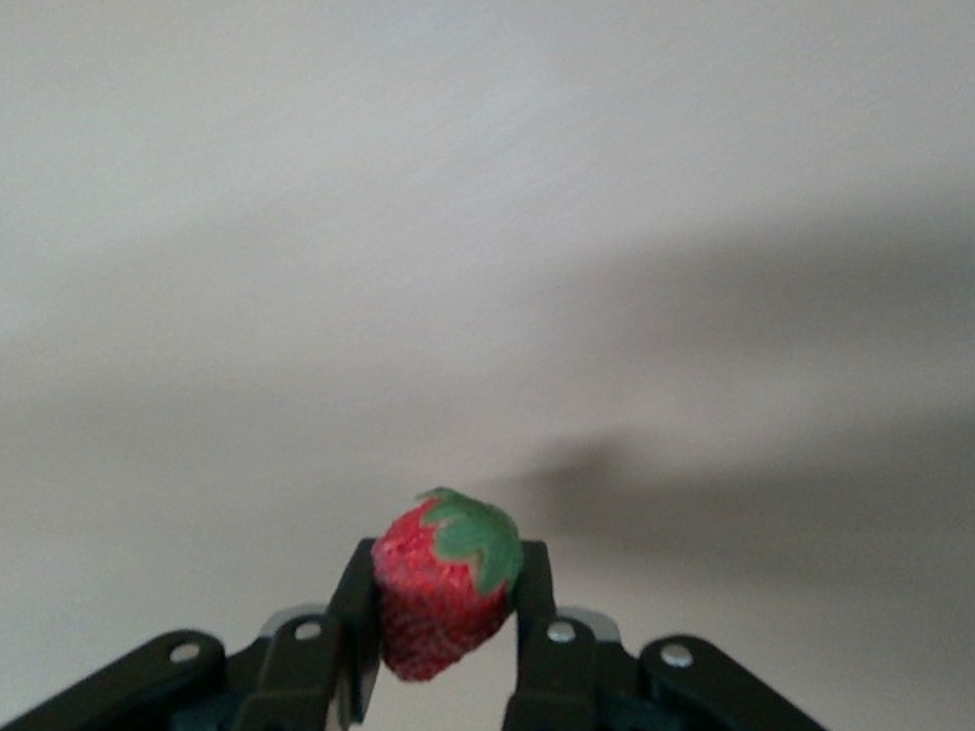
the strawberry grasp width: 2.9 centimeters.
